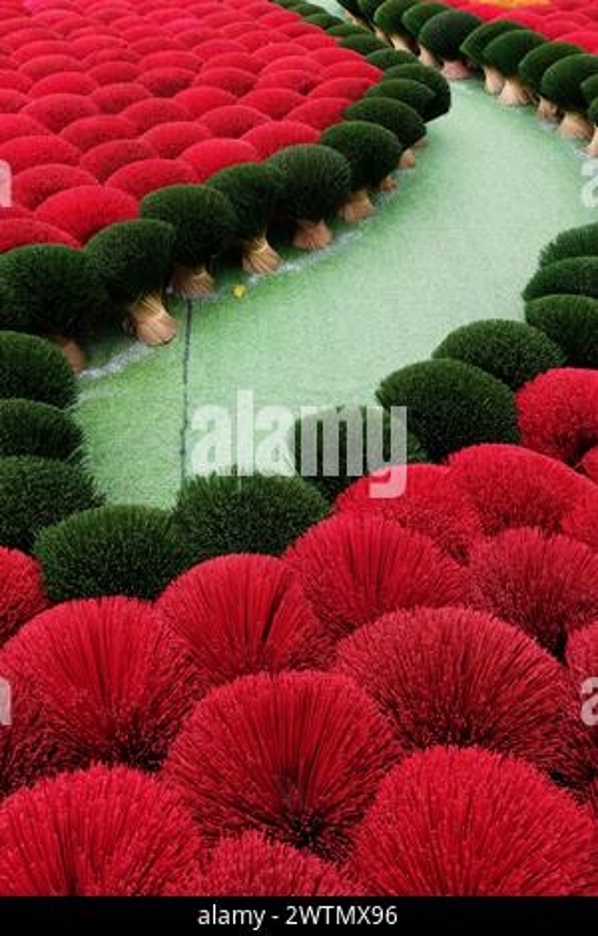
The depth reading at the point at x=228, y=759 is 2.38 metres.
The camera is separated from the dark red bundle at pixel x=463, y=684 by 2.54 metres.
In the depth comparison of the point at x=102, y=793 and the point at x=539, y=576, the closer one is the point at x=102, y=793.
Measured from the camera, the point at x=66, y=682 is 2.61 metres away.
